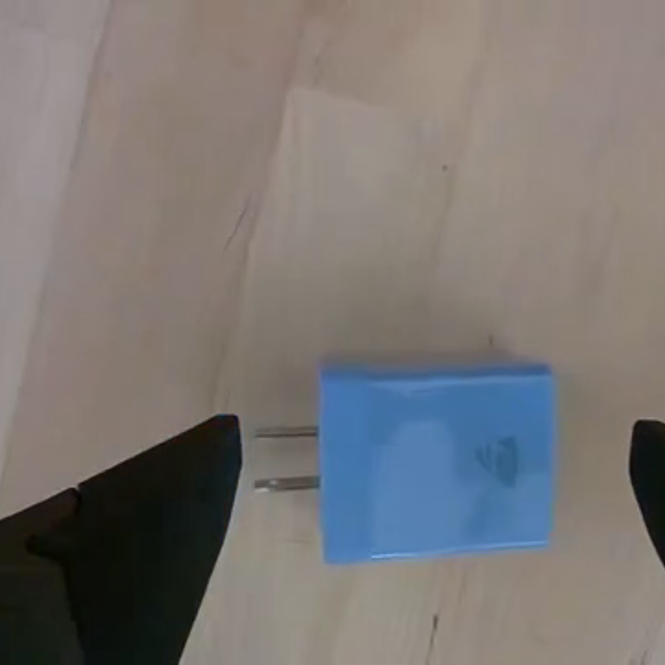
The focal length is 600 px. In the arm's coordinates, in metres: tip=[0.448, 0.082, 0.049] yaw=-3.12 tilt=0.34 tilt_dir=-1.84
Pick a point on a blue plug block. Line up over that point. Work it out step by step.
Blue plug block: pixel (436, 459)
Going straight down, the gripper lands at: (409, 419)
Error right in the picture ≈ 0.006 m
Error up in the picture ≈ -0.009 m
Picture right, in the arm's axes = (cos(yaw), sin(yaw)) = (cos(-3.12), sin(-3.12)) = (-1.000, -0.022)
Picture up, in the arm's axes = (-sin(yaw), cos(yaw)) = (0.022, -1.000)
Move = error right * picture right + error up * picture up = 0.006 * (-1.000, -0.022) + (-0.009) * (0.022, -1.000) = (-0.006, 0.009) m
Goal = tip + move = (0.448, 0.082) + (-0.006, 0.009) = (0.442, 0.091) m
Distance to move = sqrt((-0.006)^2 + 0.009^2) = 0.011 m
Lined up before the move (within 0.02 m)? 0.011 < 0.02, so yes
